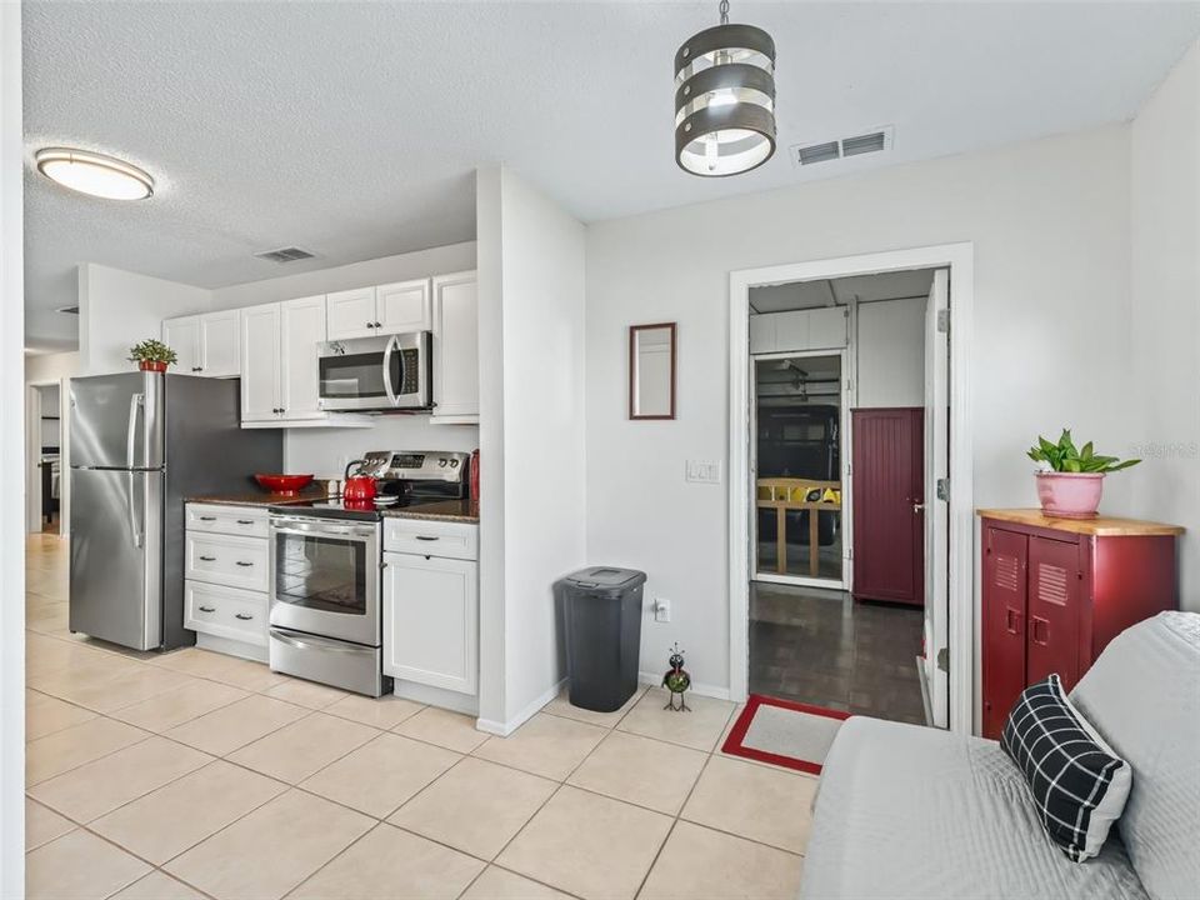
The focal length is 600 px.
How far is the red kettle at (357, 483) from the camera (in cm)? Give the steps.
Edges: (359, 459), (359, 501)
Physical size ≈ 24.1 cm
Size in the image = 501 − 459 = 42 px
Distance from the camera = focal length × physical size ÷ size in the image = 600 × 24.1 ÷ 42 = 344.3 cm
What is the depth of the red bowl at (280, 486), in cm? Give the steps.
Edges: (254, 480), (313, 480)
Physical size ≈ 40.4 cm
Size in the image = 313 − 254 = 59 px
Distance from the camera = focal length × physical size ÷ size in the image = 600 × 40.4 ÷ 59 = 410.8 cm
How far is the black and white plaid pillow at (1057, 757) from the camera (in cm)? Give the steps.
Edges: (1014, 706), (1112, 829)
Physical size ≈ 32.9 cm
Size in the image = √((1112 − 1014)² + (829 − 706)²) = 157 px
Distance from the camera = focal length × physical size ÷ size in the image = 600 × 32.9 ÷ 157 = 125.7 cm
